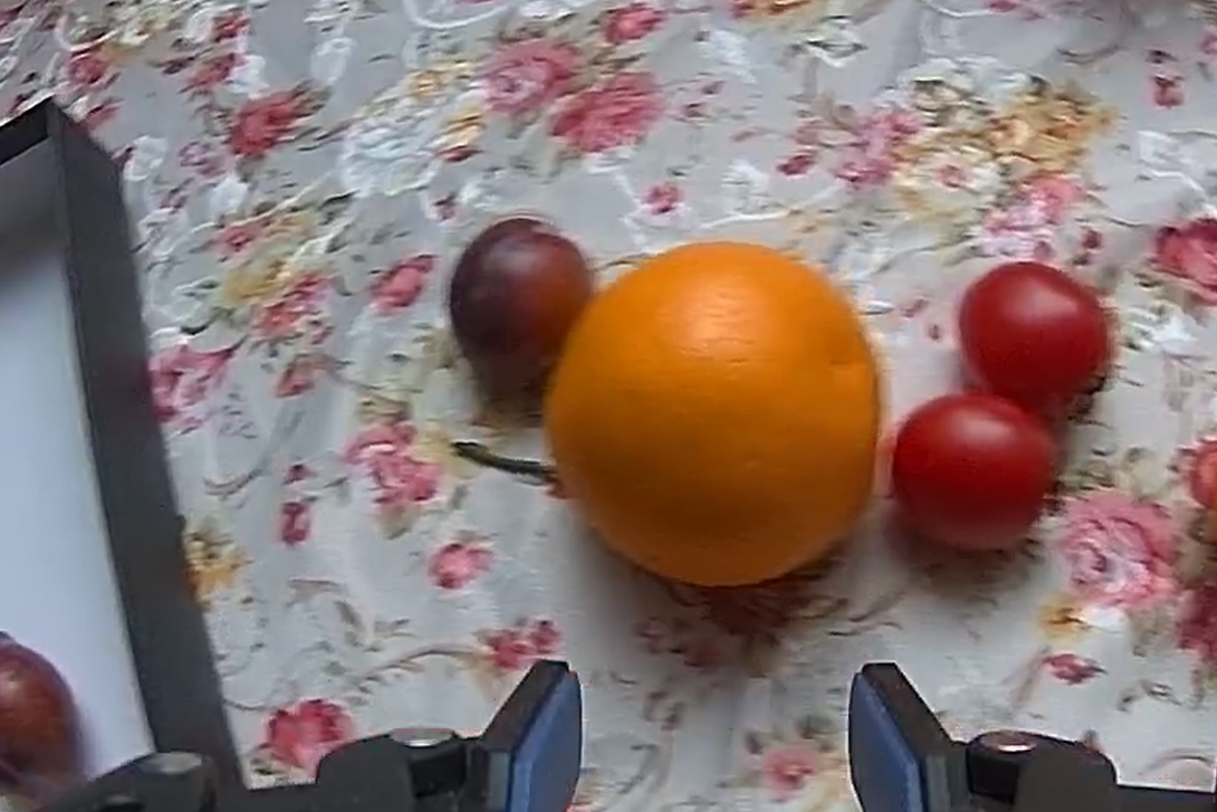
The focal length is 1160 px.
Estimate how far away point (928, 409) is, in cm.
23.5
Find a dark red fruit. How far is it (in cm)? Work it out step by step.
Position in the image: (970, 462)
Edges: (894, 445), (1047, 496)
Span in the image = √((1047 - 894)² + (496 - 445)²) = 161 px
True span ≈ 3.3 cm
Depth = focal length × true span / span in the image = 1160 × 3.3 / 161 = 23.8 cm
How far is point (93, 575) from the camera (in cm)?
26.4
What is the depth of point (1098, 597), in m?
0.240
